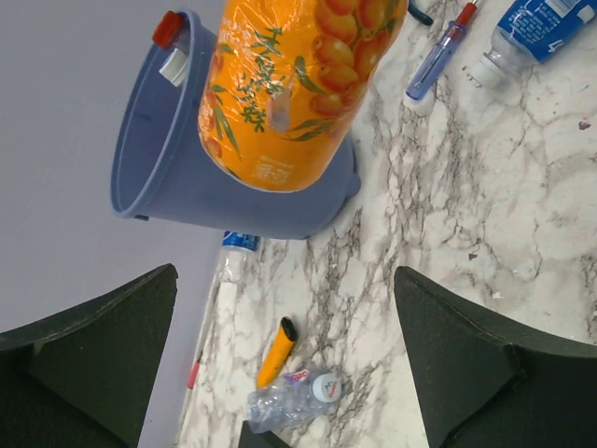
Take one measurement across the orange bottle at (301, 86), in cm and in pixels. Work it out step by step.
True size ≈ 5.8 cm
Endpoints: (211, 62), (361, 102)
Size in the image = √((361 - 211)² + (102 - 62)²) = 155 px
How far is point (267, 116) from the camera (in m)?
0.13
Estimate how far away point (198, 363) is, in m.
0.76
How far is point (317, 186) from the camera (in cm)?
46.2
